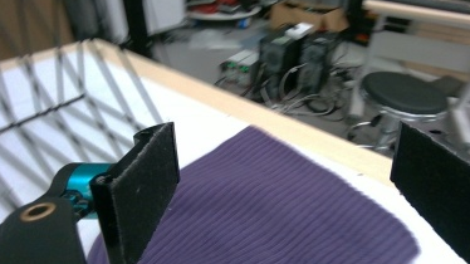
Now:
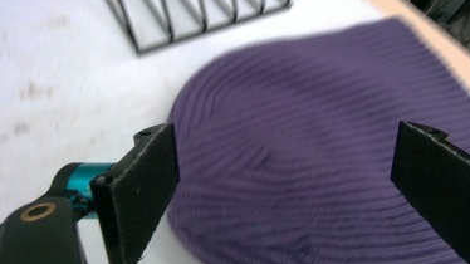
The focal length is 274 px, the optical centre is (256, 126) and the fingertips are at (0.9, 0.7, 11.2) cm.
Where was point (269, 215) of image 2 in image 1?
out of view
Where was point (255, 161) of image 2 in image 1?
out of view
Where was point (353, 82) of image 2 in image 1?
[230, 188]
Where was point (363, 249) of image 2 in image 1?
out of view
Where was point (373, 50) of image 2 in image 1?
[241, 156]
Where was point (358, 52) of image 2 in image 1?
[230, 162]
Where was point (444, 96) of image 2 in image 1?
[298, 171]
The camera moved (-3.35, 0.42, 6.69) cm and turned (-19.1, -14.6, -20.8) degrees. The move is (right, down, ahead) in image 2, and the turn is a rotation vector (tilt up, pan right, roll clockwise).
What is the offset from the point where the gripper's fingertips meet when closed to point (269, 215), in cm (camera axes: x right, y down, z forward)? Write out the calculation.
Match in image 1: out of view, so can't triangulate
Depth by eye ≈ 15.6 cm
Right of the camera = (x − centre x) × depth / focal length = (269 − 256) × 15.6 / 274 = 0.7 cm
Down from the camera = (y − centre y) × depth / focal length = (215 − 126) × 15.6 / 274 = 5.1 cm
From the fingertips = (right, down, depth) − fingertips = (0.7, 5.1, 15.6) − (0.9, 0.7, 11.2) = (-0.2, 4.4, 4.4) cm
If I closed now, would that point be between the fingertips? no
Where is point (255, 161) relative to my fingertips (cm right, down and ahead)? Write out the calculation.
Match in image 1: out of view, so can't triangulate
Depth by eye ≈ 16.6 cm
Right of the camera = (x − centre x) × depth / focal length = (255 − 256) × 16.6 / 274 = -0.1 cm
Down from the camera = (y − centre y) × depth / focal length = (161 − 126) × 16.6 / 274 = 2.1 cm
From the fingertips = (right, down, depth) − fingertips = (-0.1, 2.1, 16.6) − (0.9, 0.7, 11.2) = (-1.0, 1.4, 5.4) cm
If I closed now, would that point be between the fingertips? no
